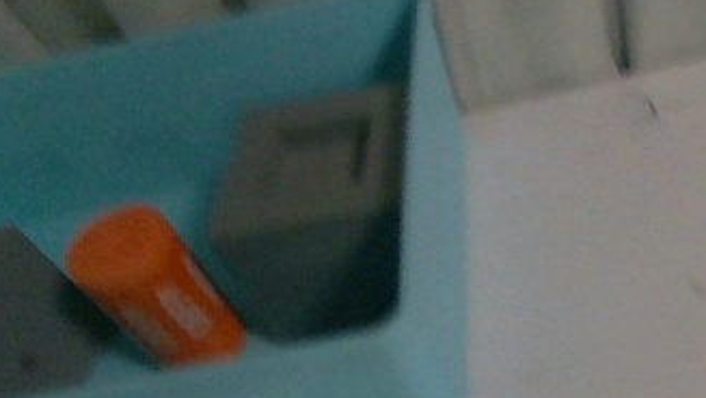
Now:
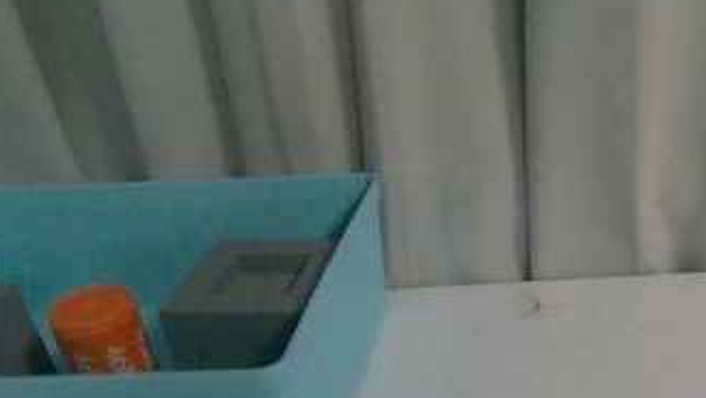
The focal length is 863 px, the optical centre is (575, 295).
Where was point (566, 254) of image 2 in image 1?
[674, 27]
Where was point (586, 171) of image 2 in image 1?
out of view
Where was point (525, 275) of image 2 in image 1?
[622, 62]
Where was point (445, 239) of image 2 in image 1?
[520, 40]
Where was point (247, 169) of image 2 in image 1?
out of view
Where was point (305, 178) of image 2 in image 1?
[330, 0]
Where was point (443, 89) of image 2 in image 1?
out of view
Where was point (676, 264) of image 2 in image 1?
out of view
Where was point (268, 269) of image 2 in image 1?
[322, 143]
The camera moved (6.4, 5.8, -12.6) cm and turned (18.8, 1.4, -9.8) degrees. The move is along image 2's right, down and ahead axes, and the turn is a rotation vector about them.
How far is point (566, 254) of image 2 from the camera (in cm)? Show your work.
In image 1: (674, 27)
Lens distortion: small
Corrected for the turn = (674, 27) rotated by (-18.8, -1.4, 9.8) degrees = (667, 335)
Disparity in x = 667 - 566 = 101 px
Pixels from centre = 667 - 575 = 92 px
Depth = (focal length * move right - pixels from centre * move ahead) / disparity = (863 * 6.4 - 92 * (-12.6)) / 101 = (5523.2 - (-1159.2)) / 101 = 6682.4 / 101 = 66.2 cm
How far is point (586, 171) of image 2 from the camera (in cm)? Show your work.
In image 1: out of view, so can't triangulate
Depth ~ 60.8 cm
